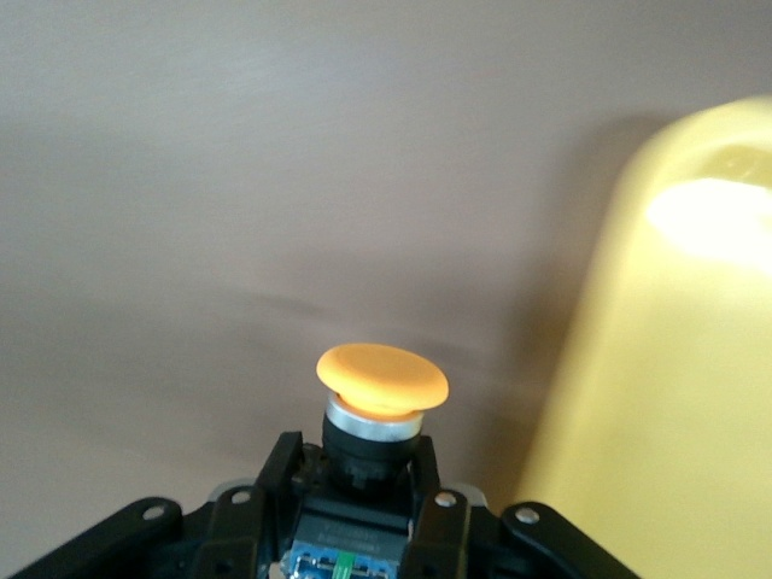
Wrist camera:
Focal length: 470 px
Looking at the picture, what's the actual width of the yellow button? Answer in millimetres. Number only.
Answer: 37
